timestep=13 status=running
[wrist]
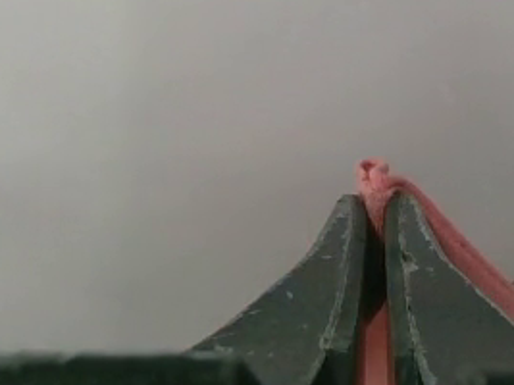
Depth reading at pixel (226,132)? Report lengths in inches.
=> Approx. 26.8 inches.
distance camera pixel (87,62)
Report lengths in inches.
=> Approx. 24.8 inches.
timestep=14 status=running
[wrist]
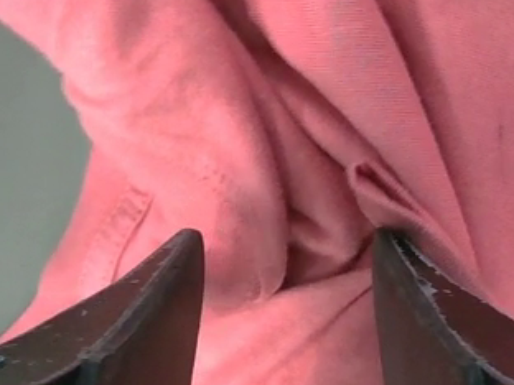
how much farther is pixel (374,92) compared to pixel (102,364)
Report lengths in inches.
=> Approx. 2.2 inches.
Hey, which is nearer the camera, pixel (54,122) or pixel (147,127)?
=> Pixel (147,127).
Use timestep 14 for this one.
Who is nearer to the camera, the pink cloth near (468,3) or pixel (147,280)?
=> Pixel (147,280).
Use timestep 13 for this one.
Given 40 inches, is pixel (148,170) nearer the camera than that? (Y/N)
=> Y.
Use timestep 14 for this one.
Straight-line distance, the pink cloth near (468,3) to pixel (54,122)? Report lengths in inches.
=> Approx. 5.1 inches.
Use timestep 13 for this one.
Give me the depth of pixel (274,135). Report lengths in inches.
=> Approx. 26.9 inches.
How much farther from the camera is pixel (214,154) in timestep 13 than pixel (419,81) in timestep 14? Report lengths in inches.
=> 21.9 inches.
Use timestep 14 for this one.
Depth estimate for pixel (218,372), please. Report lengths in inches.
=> Approx. 6.9 inches.
